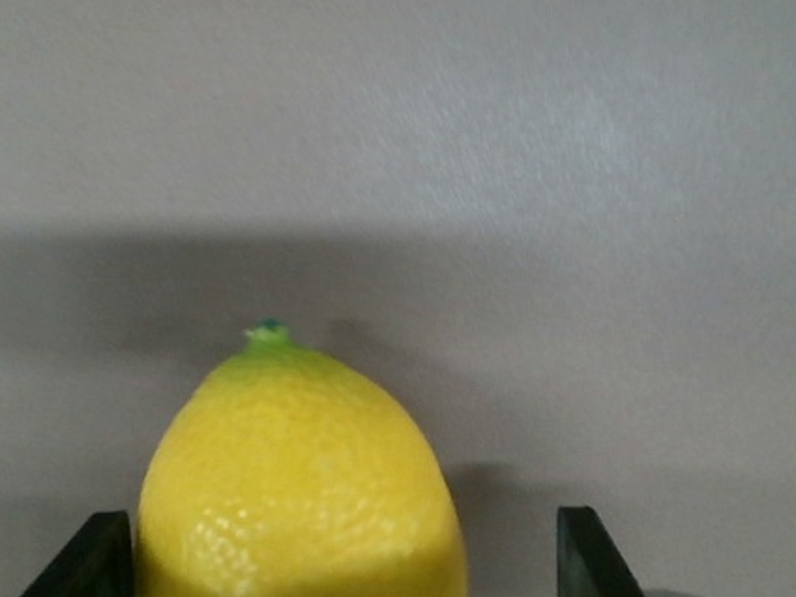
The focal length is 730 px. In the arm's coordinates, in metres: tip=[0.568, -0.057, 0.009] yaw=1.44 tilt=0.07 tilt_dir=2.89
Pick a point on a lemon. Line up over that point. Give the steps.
Lemon: pixel (304, 577)
Where the gripper would land: (346, 521)
Error right in the image ~ -0.005 m
Error up in the image ~ 0.007 m (as if seen from straight overhead; perspective puts the point's pixel below the landing spot)
Image right, in the arm's axes = (cos(yaw), sin(yaw)) = (cos(1.44), sin(1.44)) = (0.130, 0.991)
Image up, in the arm's axes = (-sin(yaw), cos(yaw)) = (-0.991, 0.130)
Move = error right * image right + error up * image up = -0.005 * (0.130, 0.991) + 0.007 * (-0.991, 0.130) = (-0.008, -0.004) m
Goal = tip + move = (0.568, -0.057) + (-0.008, -0.004) = (0.560, -0.061) m
Length of the move = sqrt((-0.008)**2 + (-0.004)**2) = 0.009 m
Lined up before the move (within 0.02 m)? 0.009 < 0.02, so yes
